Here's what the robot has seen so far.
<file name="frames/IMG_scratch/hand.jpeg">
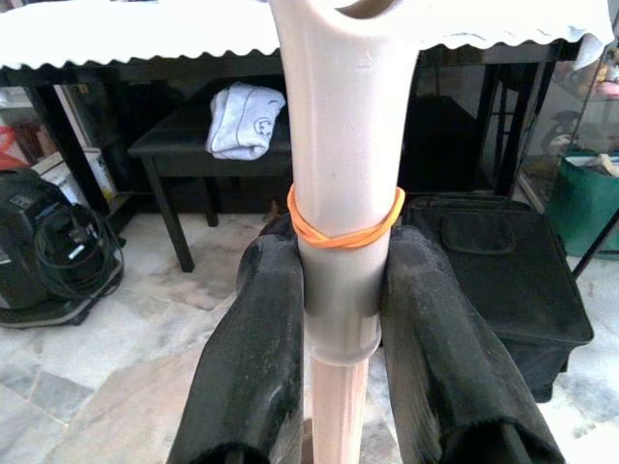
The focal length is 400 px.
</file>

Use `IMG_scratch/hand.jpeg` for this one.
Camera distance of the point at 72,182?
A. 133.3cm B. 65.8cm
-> A
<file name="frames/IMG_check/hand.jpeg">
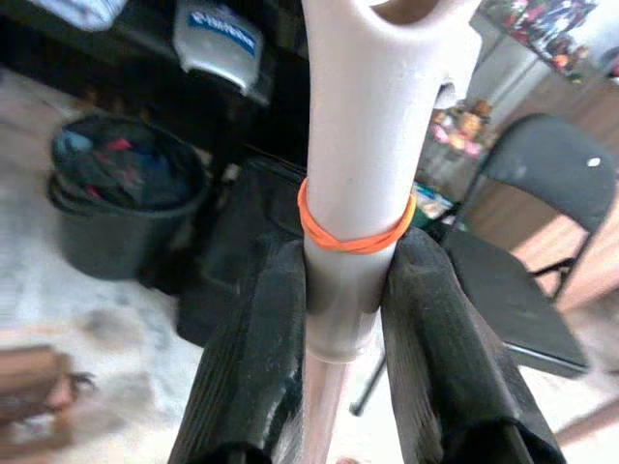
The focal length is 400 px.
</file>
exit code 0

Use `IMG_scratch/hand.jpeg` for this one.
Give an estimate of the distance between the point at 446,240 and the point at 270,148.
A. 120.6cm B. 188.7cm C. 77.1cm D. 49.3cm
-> D
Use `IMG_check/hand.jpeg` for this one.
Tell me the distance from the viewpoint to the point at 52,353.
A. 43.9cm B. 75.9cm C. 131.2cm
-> B
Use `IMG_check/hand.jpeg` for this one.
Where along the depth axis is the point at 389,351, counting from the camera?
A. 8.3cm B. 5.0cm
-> A
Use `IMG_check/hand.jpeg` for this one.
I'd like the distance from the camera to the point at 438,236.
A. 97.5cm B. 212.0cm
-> A
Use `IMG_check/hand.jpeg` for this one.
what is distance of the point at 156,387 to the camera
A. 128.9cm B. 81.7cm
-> B
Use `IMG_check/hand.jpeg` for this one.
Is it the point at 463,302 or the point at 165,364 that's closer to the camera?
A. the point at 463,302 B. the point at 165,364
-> A
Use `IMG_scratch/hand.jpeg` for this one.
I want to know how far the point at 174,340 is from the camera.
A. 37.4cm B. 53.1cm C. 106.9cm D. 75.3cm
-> C
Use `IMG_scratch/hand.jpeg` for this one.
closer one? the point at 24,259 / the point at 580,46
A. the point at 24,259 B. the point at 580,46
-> B
